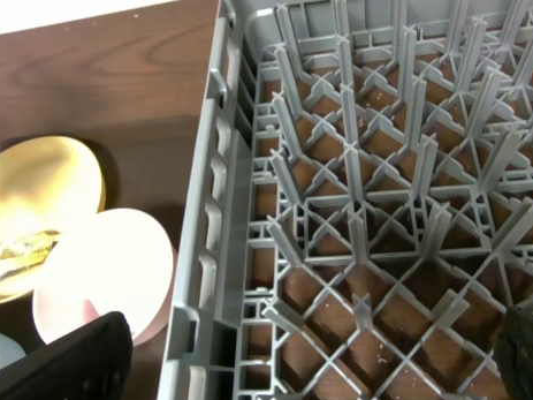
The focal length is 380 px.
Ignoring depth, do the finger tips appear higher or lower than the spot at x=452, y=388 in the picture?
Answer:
higher
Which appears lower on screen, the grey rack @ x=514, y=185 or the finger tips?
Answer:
the finger tips
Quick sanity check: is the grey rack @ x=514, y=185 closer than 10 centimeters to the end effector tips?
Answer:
no
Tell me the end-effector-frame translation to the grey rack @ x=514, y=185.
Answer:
17.0 centimeters right, 4.1 centimeters down and 21.8 centimeters forward
